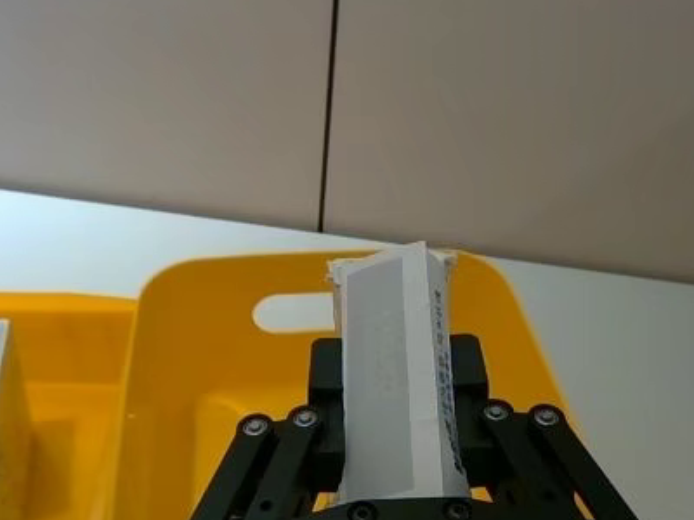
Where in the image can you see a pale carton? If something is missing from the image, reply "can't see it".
(x=392, y=363)

